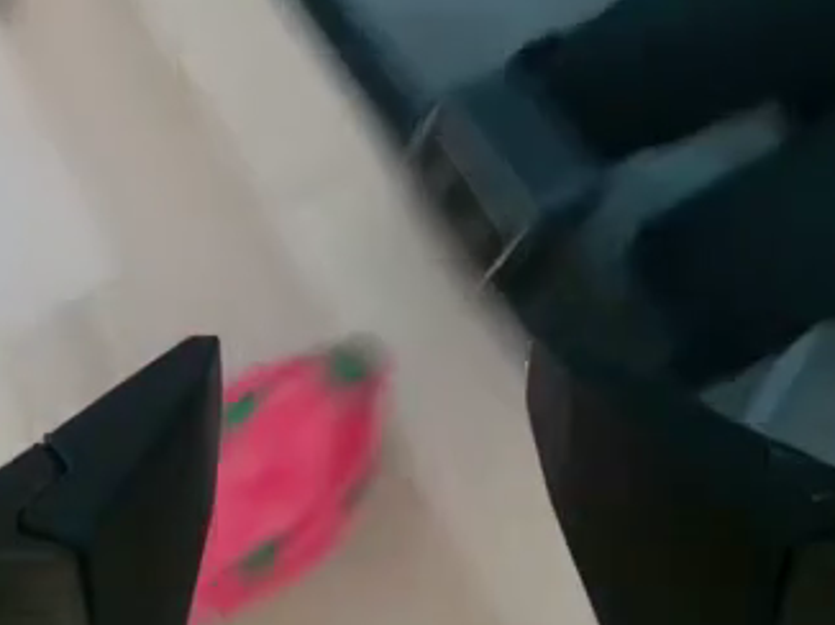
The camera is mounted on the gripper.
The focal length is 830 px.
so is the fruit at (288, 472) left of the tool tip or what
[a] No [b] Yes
[b] Yes
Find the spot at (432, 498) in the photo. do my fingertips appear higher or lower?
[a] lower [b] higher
[b] higher
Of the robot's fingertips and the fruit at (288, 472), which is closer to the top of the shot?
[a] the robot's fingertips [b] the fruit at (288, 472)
[a] the robot's fingertips
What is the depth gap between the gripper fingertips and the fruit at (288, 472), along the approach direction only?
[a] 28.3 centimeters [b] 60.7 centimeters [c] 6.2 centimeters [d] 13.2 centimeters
[c] 6.2 centimeters
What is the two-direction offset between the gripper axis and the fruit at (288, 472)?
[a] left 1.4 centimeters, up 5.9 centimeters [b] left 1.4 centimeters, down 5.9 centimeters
[b] left 1.4 centimeters, down 5.9 centimeters
